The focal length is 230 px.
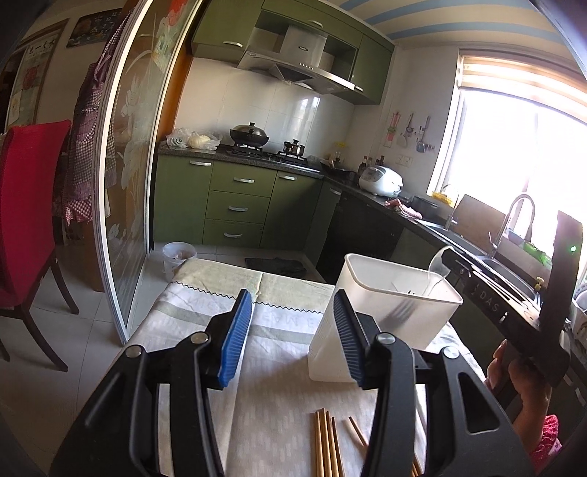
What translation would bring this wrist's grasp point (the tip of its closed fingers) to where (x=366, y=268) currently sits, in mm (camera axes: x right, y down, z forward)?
(81, -5, 103)

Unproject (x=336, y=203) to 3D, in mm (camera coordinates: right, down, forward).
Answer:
(322, -267, 1585)

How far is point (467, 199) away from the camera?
1153mm

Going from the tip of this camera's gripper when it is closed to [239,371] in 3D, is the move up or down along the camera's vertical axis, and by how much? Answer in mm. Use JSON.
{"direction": "down", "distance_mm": 121}

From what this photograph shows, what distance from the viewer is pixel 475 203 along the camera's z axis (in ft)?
3.568

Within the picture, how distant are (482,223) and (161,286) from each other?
2027mm

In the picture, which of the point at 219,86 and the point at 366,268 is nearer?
the point at 366,268

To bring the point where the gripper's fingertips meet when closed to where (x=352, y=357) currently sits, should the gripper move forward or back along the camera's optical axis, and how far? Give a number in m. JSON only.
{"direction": "back", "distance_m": 0.051}

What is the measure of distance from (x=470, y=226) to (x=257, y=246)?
159.9 centimetres

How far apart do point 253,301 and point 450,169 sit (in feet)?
5.772

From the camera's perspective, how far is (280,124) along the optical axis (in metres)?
1.924

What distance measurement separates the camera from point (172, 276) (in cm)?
128.0

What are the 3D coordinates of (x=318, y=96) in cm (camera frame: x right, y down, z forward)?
(27.2, -143.4, 191.2)

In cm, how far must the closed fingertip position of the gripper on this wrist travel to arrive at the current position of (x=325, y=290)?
32.4

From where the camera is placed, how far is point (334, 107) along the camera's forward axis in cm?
202.1

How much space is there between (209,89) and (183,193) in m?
0.996

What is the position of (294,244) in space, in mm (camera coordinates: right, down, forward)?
(24, 33, 1967)

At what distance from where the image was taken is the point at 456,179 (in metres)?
1.323

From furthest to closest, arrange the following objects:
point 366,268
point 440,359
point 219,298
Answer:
1. point 219,298
2. point 366,268
3. point 440,359

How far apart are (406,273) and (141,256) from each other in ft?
4.866

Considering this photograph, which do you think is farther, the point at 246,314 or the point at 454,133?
the point at 454,133

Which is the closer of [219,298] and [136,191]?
[219,298]

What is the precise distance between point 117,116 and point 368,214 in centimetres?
132.8

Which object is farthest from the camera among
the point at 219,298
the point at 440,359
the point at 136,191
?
the point at 136,191

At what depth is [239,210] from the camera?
1.636 meters

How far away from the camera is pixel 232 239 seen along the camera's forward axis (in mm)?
1743

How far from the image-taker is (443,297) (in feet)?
0.708
